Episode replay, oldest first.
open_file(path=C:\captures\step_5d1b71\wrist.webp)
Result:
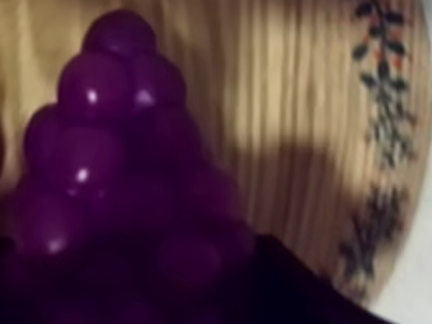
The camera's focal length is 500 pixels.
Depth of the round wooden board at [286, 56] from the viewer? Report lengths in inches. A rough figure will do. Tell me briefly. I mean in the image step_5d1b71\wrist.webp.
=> 6in, roughly.
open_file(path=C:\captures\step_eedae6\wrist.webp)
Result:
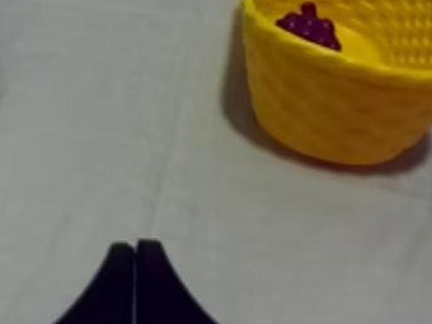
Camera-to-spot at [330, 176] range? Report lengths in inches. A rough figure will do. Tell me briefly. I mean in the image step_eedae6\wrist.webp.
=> Close to 14in.
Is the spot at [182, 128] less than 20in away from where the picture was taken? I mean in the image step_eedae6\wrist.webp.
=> yes
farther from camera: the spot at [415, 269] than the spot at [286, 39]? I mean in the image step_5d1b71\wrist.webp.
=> yes
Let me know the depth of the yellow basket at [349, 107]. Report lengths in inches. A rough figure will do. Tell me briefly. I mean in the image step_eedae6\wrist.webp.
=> It's about 12in away.
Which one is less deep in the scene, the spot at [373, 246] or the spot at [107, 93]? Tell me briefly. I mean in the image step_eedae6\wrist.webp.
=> The spot at [373, 246] is in front.
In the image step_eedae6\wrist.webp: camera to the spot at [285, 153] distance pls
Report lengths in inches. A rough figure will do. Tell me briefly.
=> Roughly 14in.
